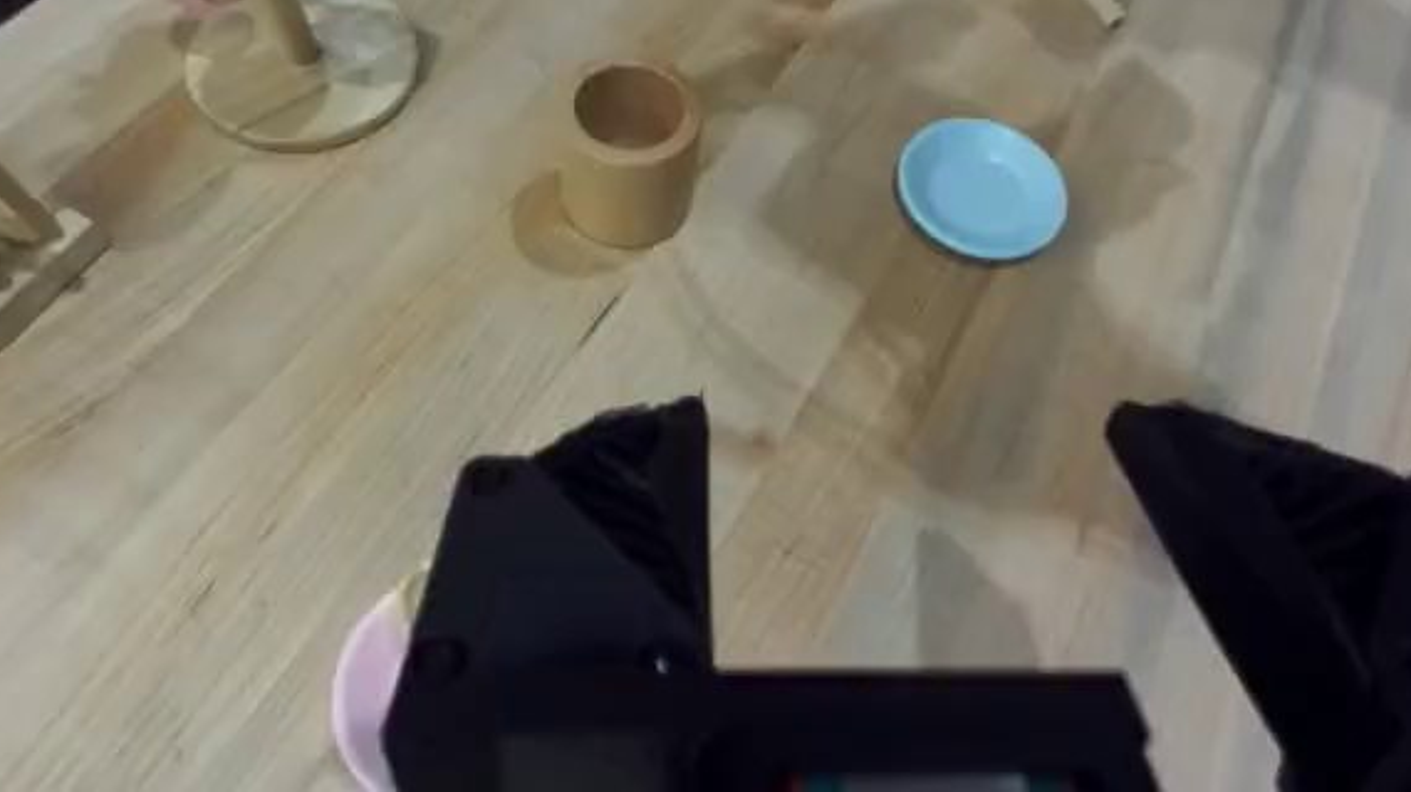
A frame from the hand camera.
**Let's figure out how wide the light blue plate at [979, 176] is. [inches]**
3.1 in

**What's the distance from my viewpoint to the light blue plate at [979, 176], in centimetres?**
42.4 cm

